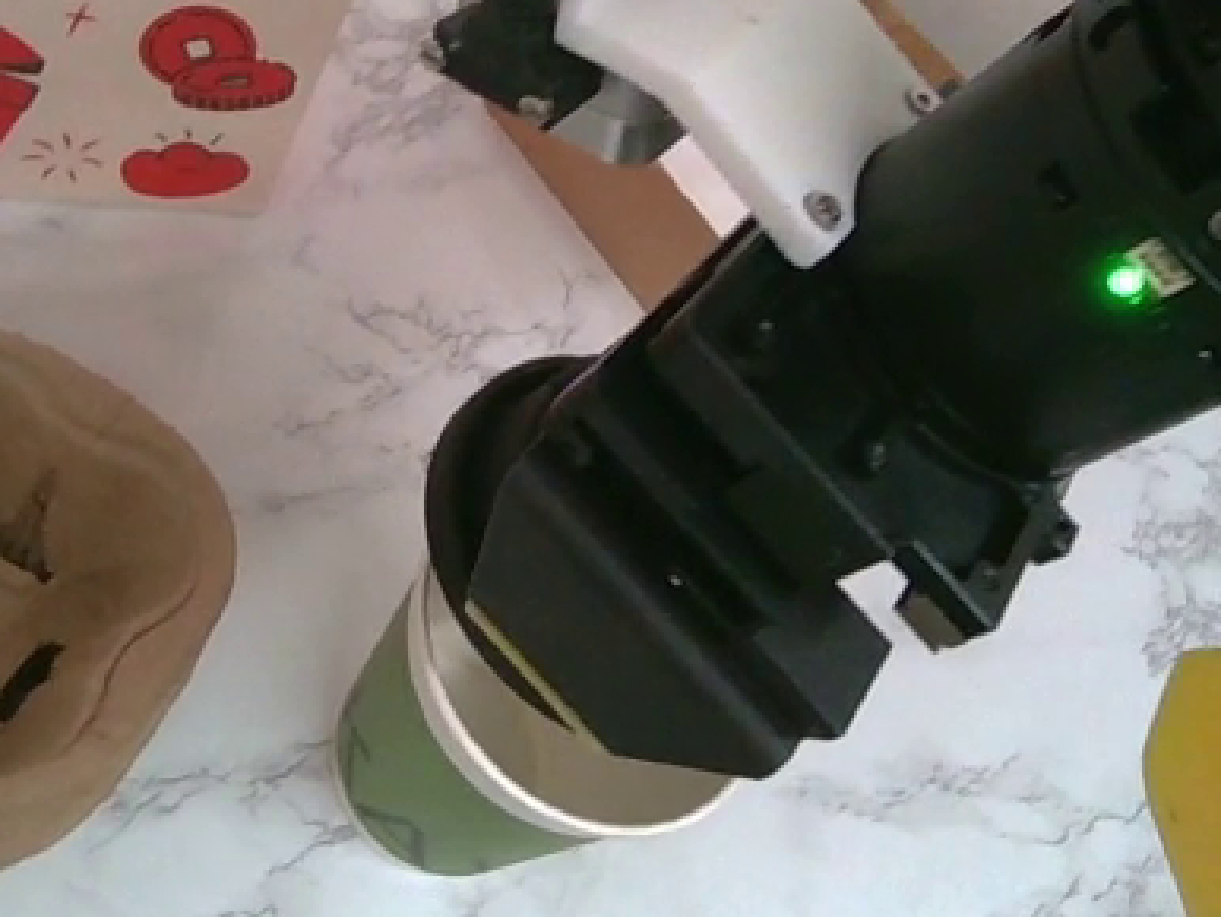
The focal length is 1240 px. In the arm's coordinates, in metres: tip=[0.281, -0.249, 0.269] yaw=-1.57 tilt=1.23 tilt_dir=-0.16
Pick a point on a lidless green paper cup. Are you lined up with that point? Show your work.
Lidless green paper cup: at (466, 782)
Spot straight below the gripper: below the image
Gap right in the image ≈ 0.056 m
Gap up in the image ≈ 0.050 m
Image right, in the arm's axes = (cos(yaw), sin(yaw)) = (cos(-1.57), sin(-1.57)) = (0.001, -1.000)
Image up, in the arm's axes = (-sin(yaw), cos(yaw)) = (1.000, 0.001)
Move = gap right × image right + gap up × image up = 0.056 × (0.001, -1.000) + 0.050 × (1.000, 0.001) = (0.050, -0.056) m
Target = tip + move = (0.281, -0.249) + (0.050, -0.056) = (0.331, -0.305) m
Distance to move = √(0.050² + (-0.056)²) = 0.075 m
Lined up (within 0.02 m)? 0.075 ≥ 0.02, so no
